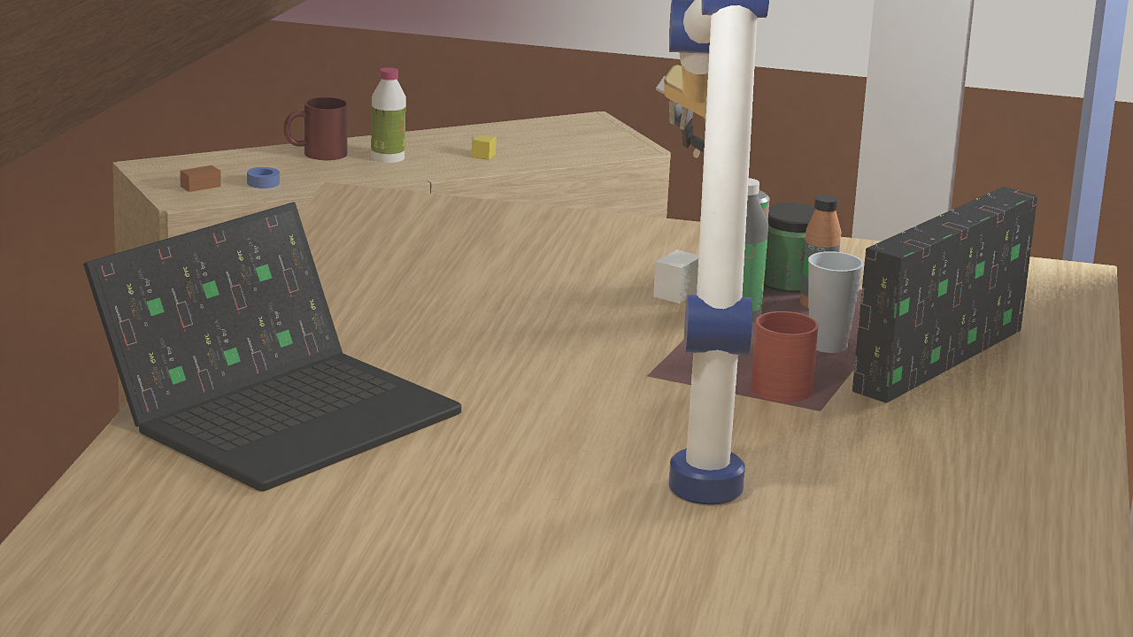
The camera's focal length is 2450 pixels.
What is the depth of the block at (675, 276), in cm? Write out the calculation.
Real span ≈ 7.1 cm
Edges: (674, 301), (677, 249)
Span in the image = √((677 - 674)² + (301 - 249)²) = 52 px
Depth = focal length · real span / span in the image = 2450 · 7.1 / 52 = 334.5 cm
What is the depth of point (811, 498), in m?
2.678
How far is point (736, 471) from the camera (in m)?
2.653
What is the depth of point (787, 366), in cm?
289.9
